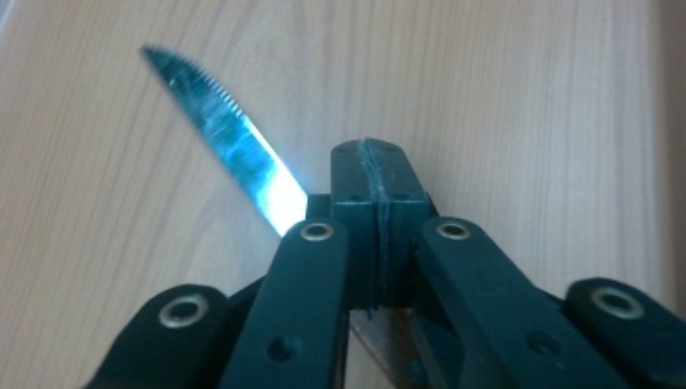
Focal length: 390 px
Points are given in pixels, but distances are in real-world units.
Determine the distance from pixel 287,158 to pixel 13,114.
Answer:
About 5 inches apart.
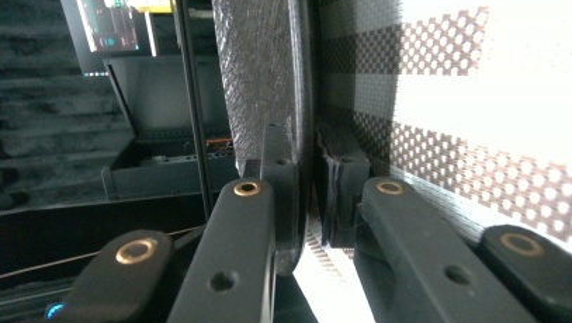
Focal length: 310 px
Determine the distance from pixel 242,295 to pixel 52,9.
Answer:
About 85 inches apart.
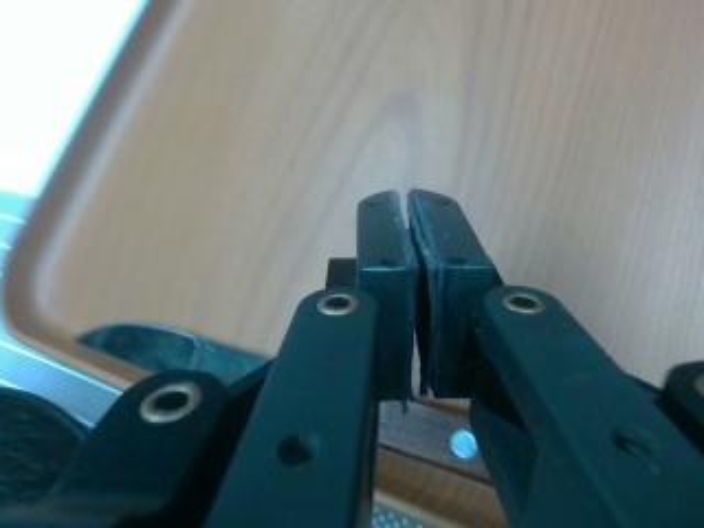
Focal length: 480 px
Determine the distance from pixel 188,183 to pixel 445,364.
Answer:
About 5 inches apart.
